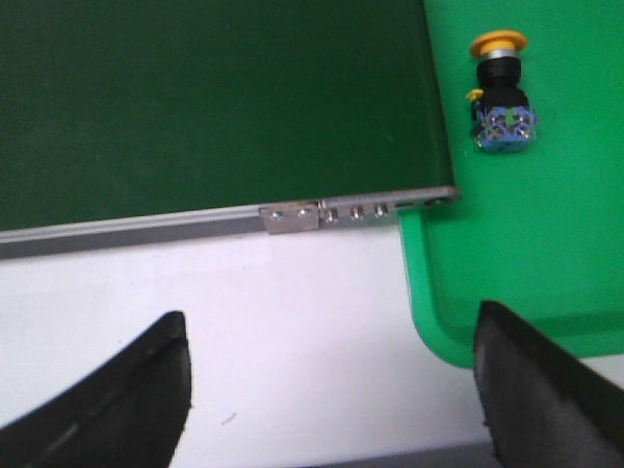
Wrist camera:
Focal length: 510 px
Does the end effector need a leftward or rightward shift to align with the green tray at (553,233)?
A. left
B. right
B.
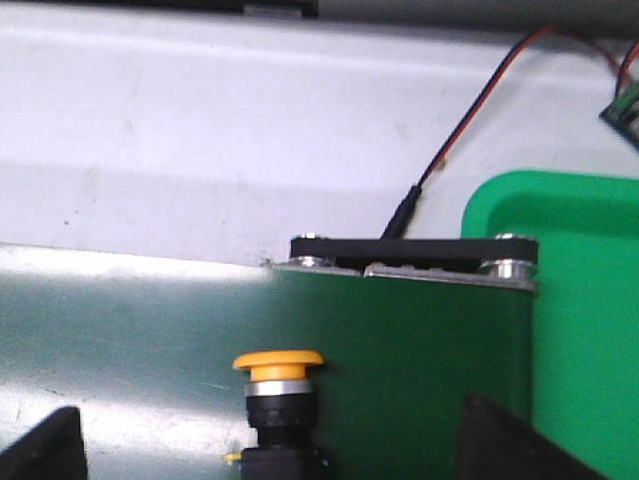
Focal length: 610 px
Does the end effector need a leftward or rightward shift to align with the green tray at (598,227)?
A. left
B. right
B.
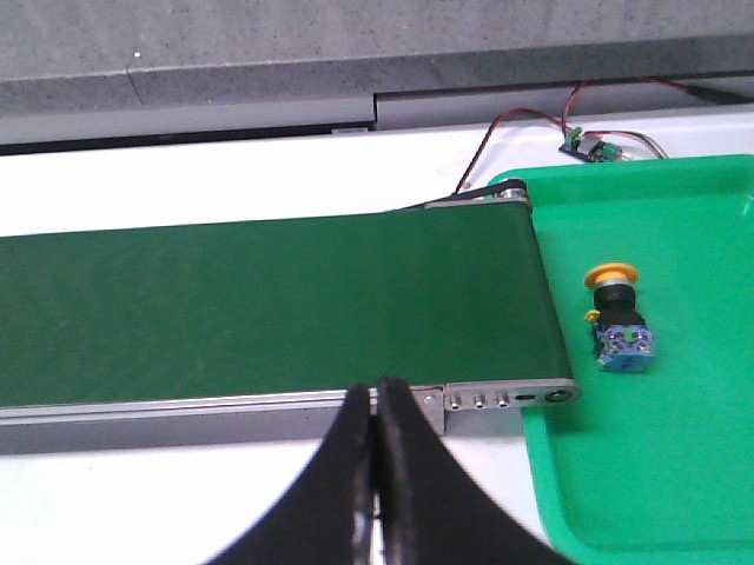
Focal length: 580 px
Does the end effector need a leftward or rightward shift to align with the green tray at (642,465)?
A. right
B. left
A.
